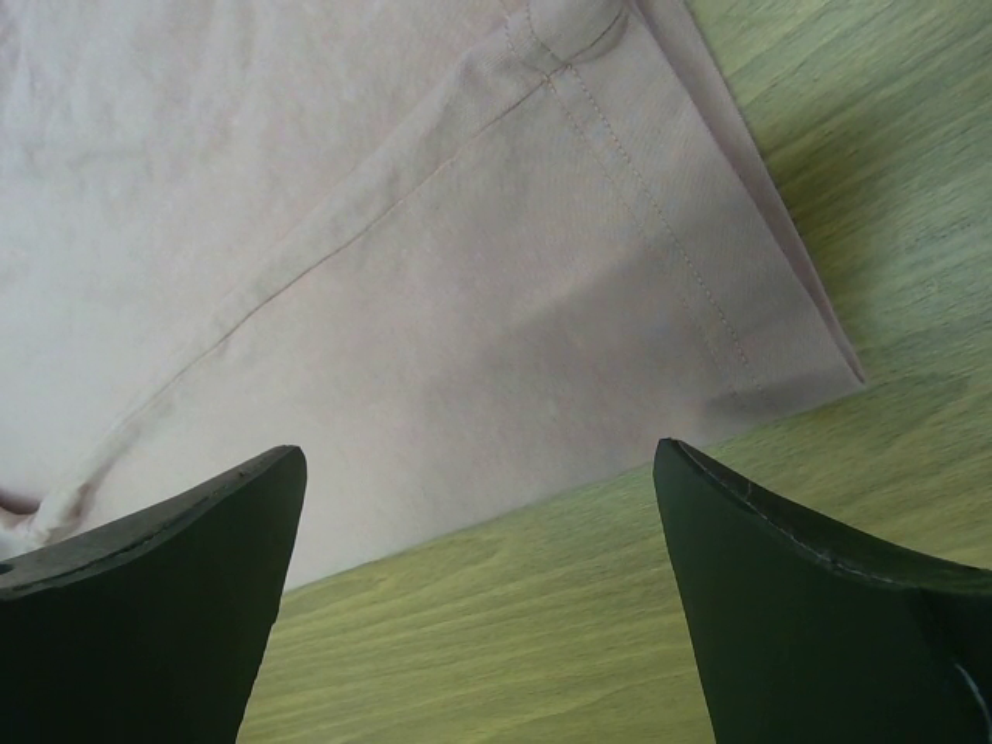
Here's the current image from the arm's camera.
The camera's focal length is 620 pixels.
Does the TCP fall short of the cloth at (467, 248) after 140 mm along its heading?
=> no
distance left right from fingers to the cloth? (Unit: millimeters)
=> left by 4 mm
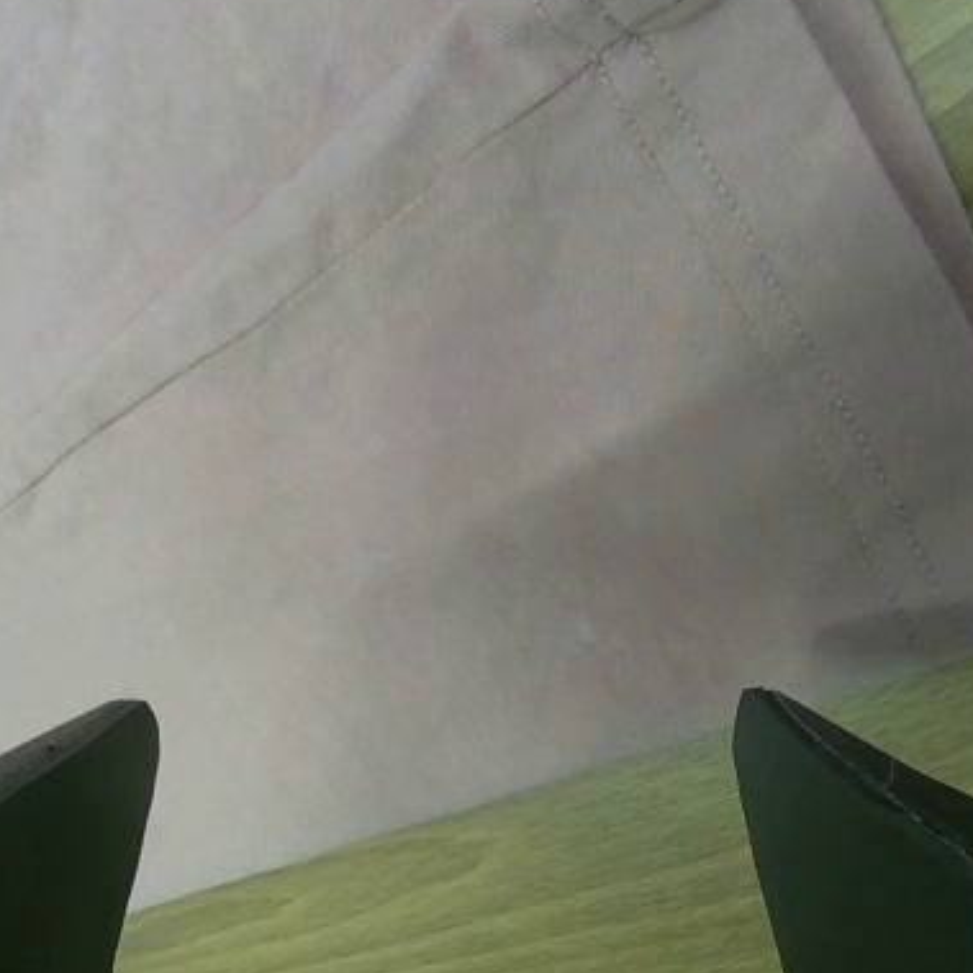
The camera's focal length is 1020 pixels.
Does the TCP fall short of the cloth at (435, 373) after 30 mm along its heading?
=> yes
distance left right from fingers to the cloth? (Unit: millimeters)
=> left by 2 mm
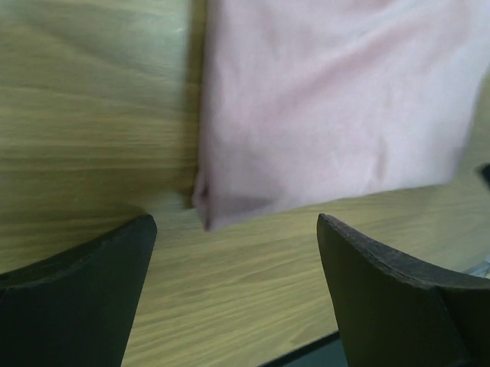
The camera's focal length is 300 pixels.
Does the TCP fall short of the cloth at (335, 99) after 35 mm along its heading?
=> yes
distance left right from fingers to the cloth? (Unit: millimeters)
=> right by 56 mm
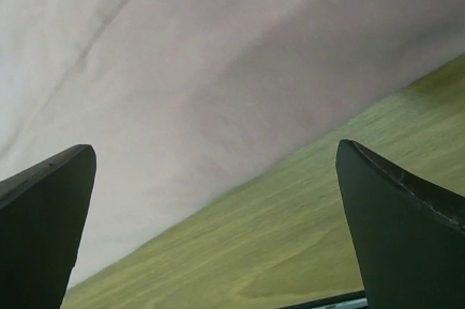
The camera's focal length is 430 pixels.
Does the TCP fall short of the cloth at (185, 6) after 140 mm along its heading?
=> no
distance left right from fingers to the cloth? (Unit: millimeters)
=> left by 14 mm
